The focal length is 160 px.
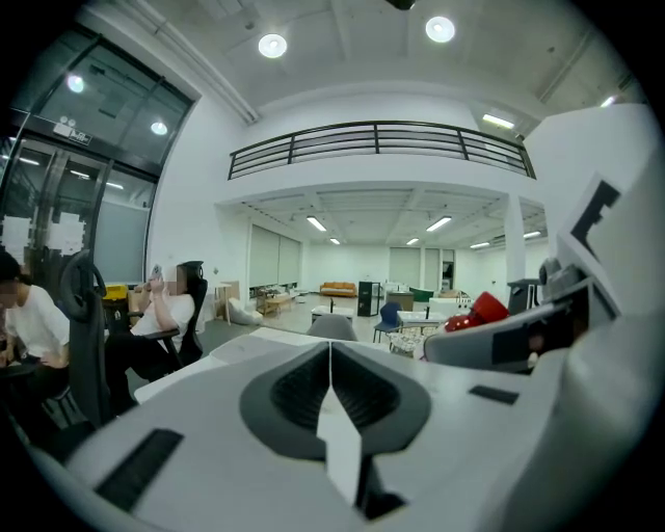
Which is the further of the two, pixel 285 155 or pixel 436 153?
pixel 285 155

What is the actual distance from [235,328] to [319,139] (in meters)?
3.55

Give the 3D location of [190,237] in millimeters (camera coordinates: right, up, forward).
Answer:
(-2447, 503, 2177)

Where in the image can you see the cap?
[482, 309]

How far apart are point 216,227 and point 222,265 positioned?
2.641ft

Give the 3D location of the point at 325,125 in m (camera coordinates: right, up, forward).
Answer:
(-0.091, 2.512, 2.230)

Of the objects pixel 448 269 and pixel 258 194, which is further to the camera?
pixel 448 269

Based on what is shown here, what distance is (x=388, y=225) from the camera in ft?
14.88

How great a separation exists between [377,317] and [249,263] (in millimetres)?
3767

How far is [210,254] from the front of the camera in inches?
102.85

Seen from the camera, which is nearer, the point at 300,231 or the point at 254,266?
the point at 254,266

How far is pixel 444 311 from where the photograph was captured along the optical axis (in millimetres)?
3627

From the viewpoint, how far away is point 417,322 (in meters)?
1.77

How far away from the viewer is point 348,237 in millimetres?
5590

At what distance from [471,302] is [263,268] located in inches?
238.63

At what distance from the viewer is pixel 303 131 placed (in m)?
2.31

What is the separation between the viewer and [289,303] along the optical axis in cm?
477.0

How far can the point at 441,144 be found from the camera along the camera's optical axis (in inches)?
72.76
